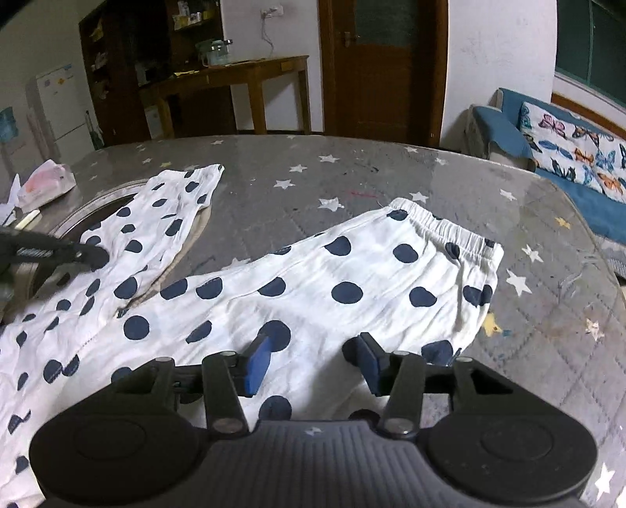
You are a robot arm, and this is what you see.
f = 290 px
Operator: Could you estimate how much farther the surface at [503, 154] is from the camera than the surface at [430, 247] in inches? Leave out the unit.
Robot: 28.0
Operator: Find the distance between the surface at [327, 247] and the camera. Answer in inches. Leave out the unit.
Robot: 8.6
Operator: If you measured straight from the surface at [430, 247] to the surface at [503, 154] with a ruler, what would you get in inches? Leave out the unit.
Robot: 43.0
